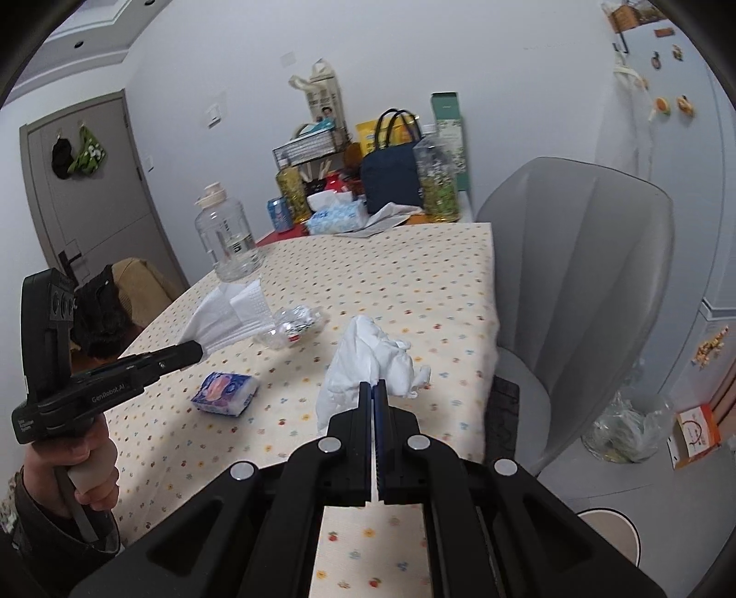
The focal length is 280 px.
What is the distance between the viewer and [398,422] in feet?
0.31

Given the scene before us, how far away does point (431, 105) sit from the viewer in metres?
0.71

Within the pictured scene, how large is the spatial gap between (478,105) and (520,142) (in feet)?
0.63

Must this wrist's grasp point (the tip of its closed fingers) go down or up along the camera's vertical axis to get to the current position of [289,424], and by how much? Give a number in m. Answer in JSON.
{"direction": "down", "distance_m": 0.067}

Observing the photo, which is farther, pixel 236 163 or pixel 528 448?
pixel 236 163

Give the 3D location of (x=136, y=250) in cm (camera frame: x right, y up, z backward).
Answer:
(-150.9, 42.8, -135.2)

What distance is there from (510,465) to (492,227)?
0.60 metres

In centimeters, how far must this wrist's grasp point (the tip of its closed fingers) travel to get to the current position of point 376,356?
1.9

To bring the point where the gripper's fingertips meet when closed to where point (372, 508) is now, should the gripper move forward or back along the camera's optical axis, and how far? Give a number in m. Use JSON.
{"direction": "forward", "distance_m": 0.039}

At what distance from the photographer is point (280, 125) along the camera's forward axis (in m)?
0.95

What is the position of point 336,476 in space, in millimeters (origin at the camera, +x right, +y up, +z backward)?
(-9, -45, -70)

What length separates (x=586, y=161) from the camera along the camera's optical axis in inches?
26.52

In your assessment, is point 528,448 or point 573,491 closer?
point 528,448

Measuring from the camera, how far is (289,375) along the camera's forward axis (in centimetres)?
30.4

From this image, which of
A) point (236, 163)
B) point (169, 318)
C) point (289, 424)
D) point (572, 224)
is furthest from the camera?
point (236, 163)

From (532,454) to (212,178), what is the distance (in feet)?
5.49

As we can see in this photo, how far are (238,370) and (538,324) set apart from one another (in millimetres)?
579

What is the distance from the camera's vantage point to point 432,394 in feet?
0.80

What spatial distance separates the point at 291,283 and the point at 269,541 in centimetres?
48.4

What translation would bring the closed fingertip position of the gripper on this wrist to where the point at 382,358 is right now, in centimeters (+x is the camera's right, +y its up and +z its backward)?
(0.6, 1.6, -0.9)

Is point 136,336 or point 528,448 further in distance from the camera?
point 136,336

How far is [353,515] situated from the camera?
0.17m

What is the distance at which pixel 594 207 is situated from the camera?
0.36 meters

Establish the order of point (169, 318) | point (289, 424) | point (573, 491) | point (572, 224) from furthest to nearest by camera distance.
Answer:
point (573, 491) > point (169, 318) > point (572, 224) > point (289, 424)

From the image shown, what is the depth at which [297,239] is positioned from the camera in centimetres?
69.1

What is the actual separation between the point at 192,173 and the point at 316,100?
35.39 inches

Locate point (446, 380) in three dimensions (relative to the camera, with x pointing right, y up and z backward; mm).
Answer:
(73, -61, -252)
